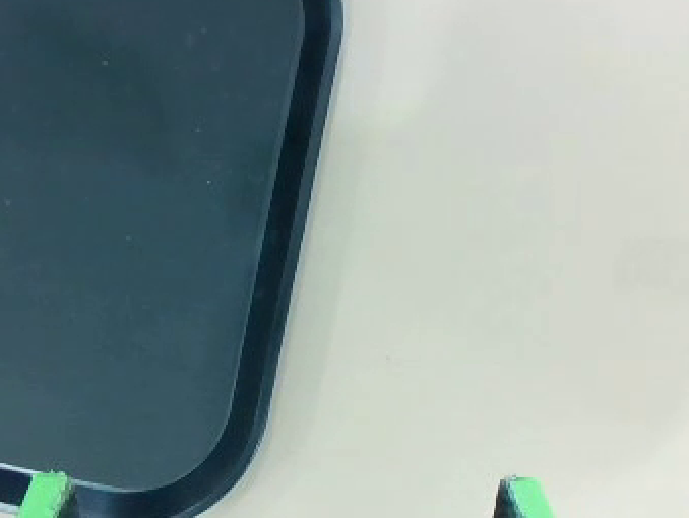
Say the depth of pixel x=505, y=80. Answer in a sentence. The z-distance from the camera to pixel x=505, y=80 is 31.2cm.
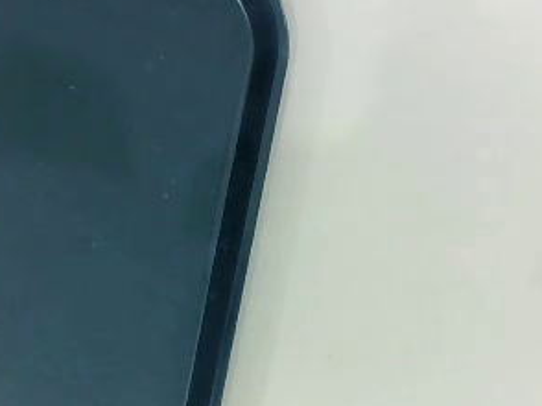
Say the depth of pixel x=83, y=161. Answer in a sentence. The z-distance from the camera to pixel x=83, y=161 is 28.6cm.
